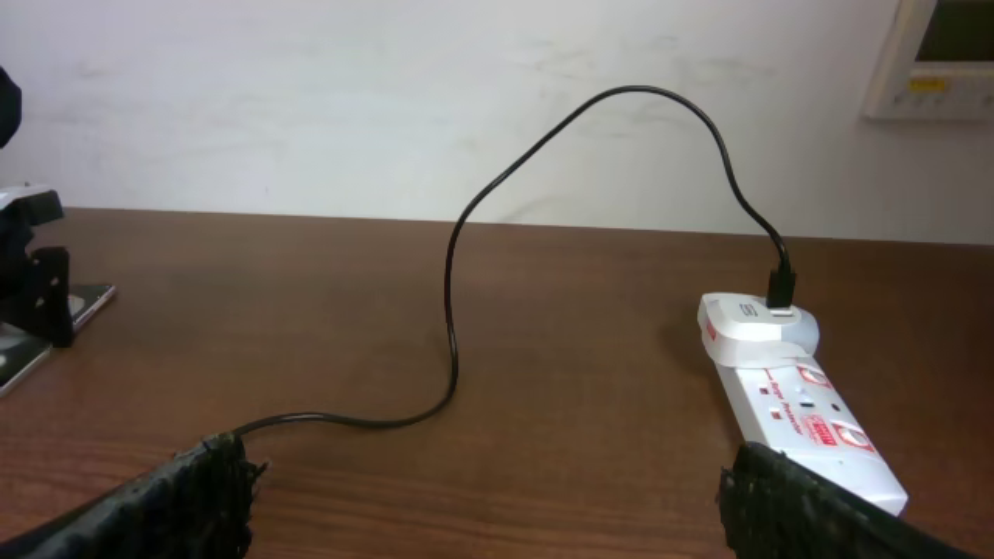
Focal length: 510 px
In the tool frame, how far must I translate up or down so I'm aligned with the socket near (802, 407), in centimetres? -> Move 12.3 cm down.
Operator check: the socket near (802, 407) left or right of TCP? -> Right!
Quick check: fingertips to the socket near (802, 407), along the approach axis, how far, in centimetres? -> Estimated 17.0 cm.
